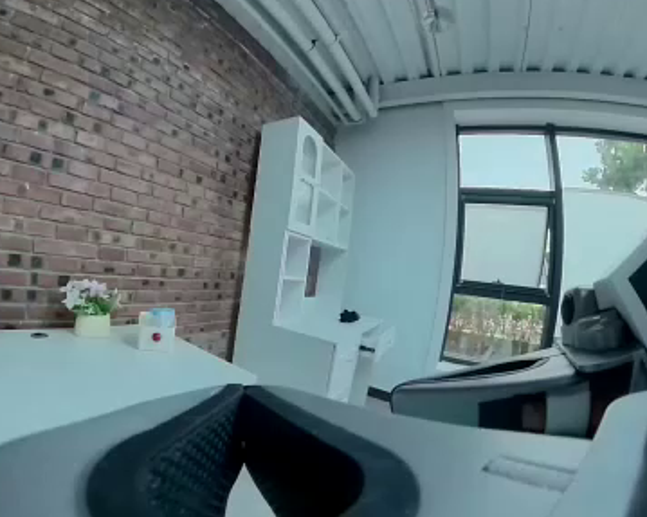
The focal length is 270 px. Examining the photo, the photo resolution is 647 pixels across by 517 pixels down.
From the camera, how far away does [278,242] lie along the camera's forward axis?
1399 millimetres

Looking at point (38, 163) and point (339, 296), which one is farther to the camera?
point (339, 296)

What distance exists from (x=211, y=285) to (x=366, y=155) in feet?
6.186

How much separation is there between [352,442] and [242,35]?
1.948 meters

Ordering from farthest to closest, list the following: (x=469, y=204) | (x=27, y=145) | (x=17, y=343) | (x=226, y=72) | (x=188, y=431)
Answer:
(x=469, y=204), (x=226, y=72), (x=27, y=145), (x=17, y=343), (x=188, y=431)

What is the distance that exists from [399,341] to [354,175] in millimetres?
1437

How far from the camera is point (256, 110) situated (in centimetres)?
152.9

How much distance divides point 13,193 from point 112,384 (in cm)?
67.4

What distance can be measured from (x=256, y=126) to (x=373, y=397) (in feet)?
7.778

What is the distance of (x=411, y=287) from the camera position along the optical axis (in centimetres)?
234.2

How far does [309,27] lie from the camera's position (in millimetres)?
1510

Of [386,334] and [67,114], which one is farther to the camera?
[386,334]

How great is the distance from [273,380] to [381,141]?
220.7 centimetres

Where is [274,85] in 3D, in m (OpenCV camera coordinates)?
(-0.273, -1.200, 1.682)

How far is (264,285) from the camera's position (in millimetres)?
1407

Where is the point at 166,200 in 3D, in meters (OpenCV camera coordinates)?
(-0.660, -0.257, 1.016)

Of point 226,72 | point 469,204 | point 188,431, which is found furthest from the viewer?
point 469,204

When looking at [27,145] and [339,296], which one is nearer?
[27,145]

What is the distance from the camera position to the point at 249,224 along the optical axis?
5.166 feet

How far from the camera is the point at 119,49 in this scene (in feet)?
2.283

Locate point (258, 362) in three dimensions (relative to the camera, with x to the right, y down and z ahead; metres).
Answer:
(-0.328, 0.570, 1.384)

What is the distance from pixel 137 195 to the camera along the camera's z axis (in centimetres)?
88.3

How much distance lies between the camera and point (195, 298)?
123.6 centimetres
